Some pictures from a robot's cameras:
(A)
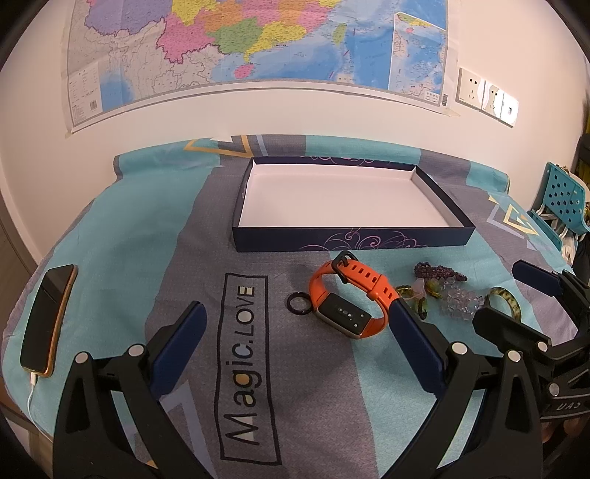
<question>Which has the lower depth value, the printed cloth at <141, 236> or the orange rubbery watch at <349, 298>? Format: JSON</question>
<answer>{"value": "orange rubbery watch"}</answer>
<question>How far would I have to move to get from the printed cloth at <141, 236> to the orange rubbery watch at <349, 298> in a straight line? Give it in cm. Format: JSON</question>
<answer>{"value_cm": 25.2}</answer>
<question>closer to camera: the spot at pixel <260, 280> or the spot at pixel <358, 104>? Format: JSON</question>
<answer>{"value": "spot at pixel <260, 280>"}</answer>
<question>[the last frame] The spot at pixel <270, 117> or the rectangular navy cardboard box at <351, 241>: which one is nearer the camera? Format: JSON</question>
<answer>{"value": "rectangular navy cardboard box at <351, 241>"}</answer>
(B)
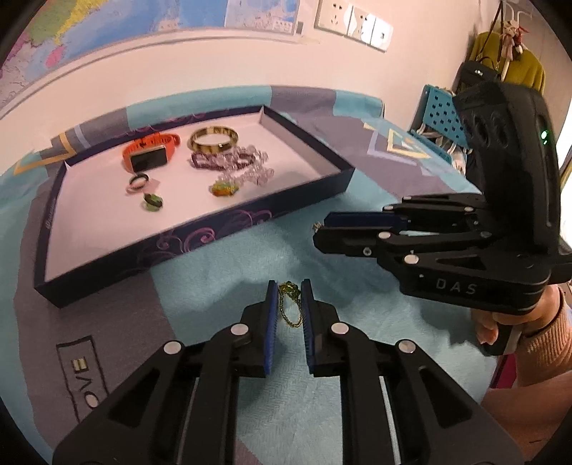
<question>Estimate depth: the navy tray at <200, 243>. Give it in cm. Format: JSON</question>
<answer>{"value_cm": 15.0}</answer>
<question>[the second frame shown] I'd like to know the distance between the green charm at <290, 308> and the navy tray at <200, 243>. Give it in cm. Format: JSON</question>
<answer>{"value_cm": 7.8}</answer>
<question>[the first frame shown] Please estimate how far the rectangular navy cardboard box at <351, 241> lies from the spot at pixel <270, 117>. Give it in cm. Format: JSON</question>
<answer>{"value_cm": 30.4}</answer>
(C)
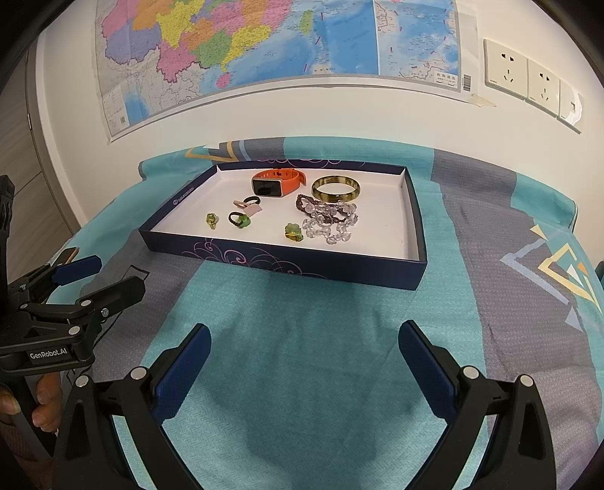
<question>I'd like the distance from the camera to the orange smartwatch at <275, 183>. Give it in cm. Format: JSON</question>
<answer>{"value_cm": 27.6}</answer>
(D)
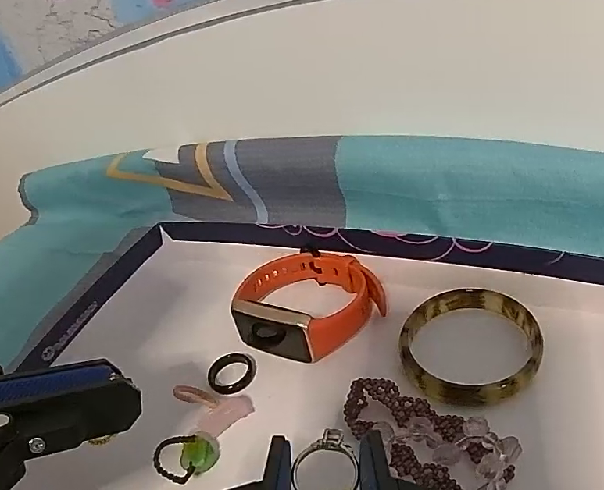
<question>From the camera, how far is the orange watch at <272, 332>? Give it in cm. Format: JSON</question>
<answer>{"value_cm": 21.0}</answer>
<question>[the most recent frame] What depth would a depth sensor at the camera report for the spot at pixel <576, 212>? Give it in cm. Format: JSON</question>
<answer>{"value_cm": 23.4}</answer>
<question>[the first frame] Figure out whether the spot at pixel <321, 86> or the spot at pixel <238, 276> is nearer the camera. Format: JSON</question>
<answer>{"value": "spot at pixel <238, 276>"}</answer>
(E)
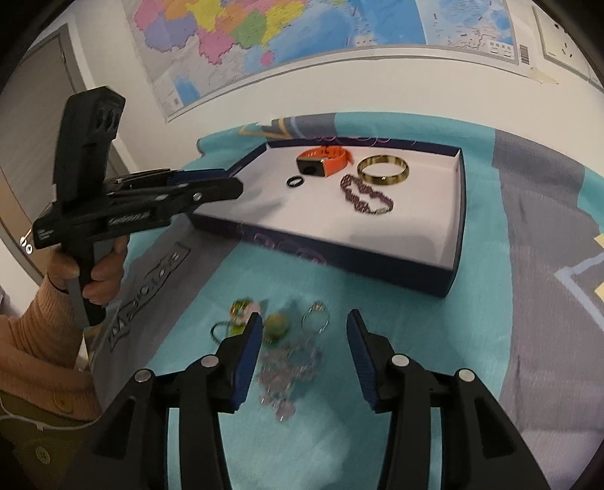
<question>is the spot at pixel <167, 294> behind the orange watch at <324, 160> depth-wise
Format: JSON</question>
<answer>{"value": false}</answer>
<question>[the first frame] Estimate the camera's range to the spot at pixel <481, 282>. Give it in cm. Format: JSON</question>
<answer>{"value_cm": 19.9}</answer>
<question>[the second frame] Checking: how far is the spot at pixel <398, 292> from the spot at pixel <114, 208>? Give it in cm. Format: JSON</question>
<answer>{"value_cm": 26.0}</answer>
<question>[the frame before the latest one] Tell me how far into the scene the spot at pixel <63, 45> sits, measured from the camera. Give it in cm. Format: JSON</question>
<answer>{"value_cm": 39.5}</answer>
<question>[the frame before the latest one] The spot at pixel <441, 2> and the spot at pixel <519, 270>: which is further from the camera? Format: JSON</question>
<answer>{"value": "spot at pixel <441, 2>"}</answer>
